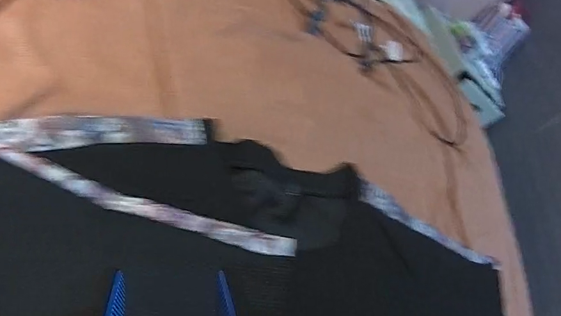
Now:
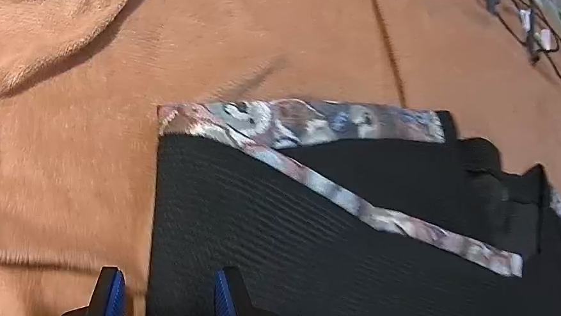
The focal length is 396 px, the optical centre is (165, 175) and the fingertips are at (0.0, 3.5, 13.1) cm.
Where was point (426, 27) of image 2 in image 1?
[212, 49]
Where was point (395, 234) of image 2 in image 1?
[126, 214]
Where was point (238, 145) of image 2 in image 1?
out of view
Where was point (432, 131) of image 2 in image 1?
[186, 135]
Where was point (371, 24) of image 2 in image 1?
[145, 51]
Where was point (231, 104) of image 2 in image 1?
[4, 122]
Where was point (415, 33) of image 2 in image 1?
[196, 55]
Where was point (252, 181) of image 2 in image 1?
[4, 172]
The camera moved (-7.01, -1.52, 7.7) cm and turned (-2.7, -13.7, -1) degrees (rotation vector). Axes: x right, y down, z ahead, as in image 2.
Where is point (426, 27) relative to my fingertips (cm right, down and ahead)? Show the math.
Match in image 1: (212, 49)
Lens distortion: too large to triangulate
Depth ≈ 22.2 cm
Right of the camera ≈ 18.6 cm
Down from the camera ≈ -10.5 cm
Offset = (right, down, depth) − fingertips = (18.6, -10.5, 22.2) − (0.0, 3.5, 13.1) = (18.6, -14.0, 9.1) cm
Is that point where the fingertips would close? no
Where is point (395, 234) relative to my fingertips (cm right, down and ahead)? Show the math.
Match in image 1: (126, 214)
Lens distortion: too large to triangulate
Depth ≈ 15.4 cm
Right of the camera ≈ 10.3 cm
Down from the camera ≈ 2.7 cm
Offset = (right, down, depth) − fingertips = (10.3, 2.7, 15.4) − (0.0, 3.5, 13.1) = (10.3, -0.8, 2.3) cm
Is that point where the fingertips would close? no
